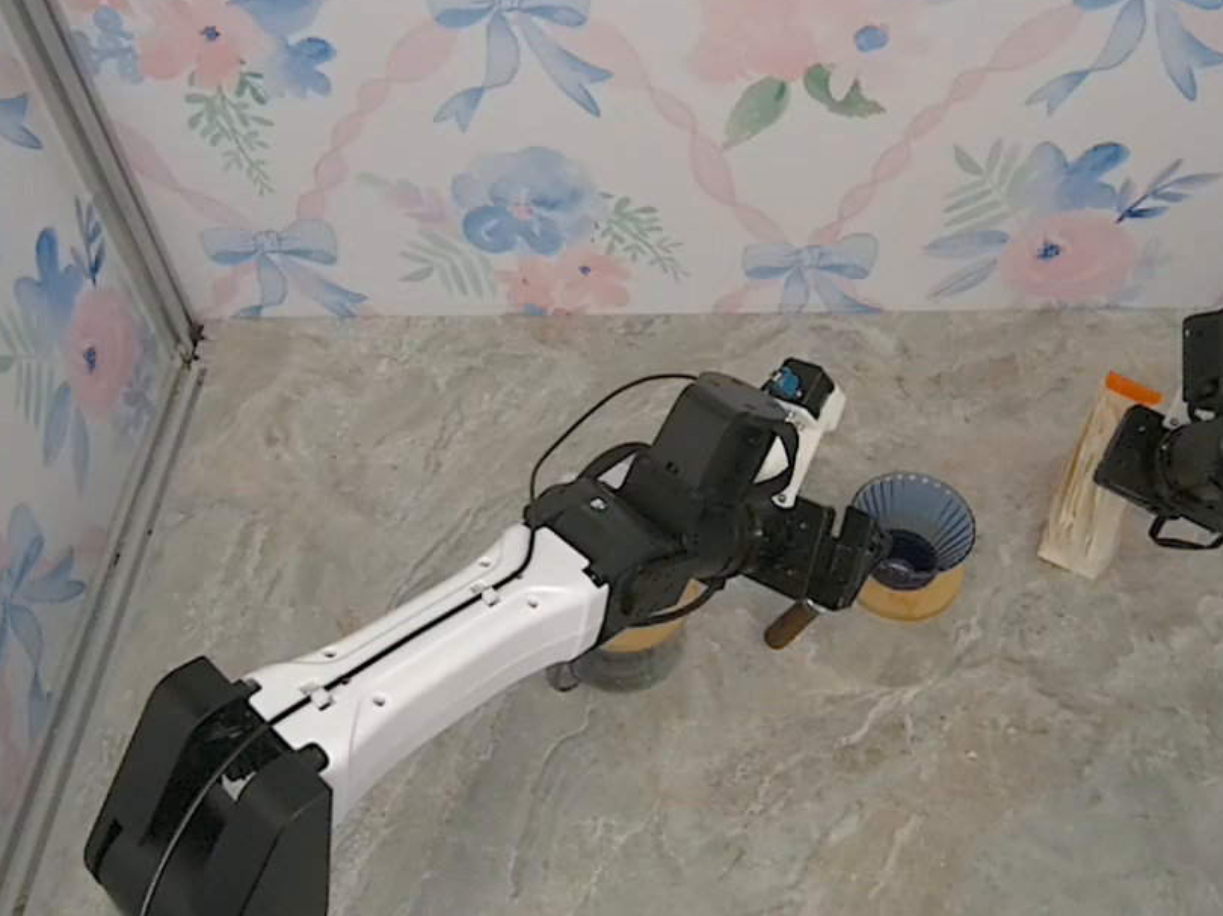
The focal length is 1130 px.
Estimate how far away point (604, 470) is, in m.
0.660
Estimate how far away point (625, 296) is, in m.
1.241
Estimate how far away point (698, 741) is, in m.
0.934
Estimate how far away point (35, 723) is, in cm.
98.3
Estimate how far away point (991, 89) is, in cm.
105.1
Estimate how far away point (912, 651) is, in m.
0.993
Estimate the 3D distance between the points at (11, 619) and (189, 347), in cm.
39.4
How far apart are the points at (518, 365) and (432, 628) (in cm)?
70.2
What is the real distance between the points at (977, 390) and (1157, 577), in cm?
26.2
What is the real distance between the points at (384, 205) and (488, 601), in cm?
70.4
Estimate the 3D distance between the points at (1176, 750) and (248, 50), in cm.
100.5
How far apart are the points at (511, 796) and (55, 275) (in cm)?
62.7
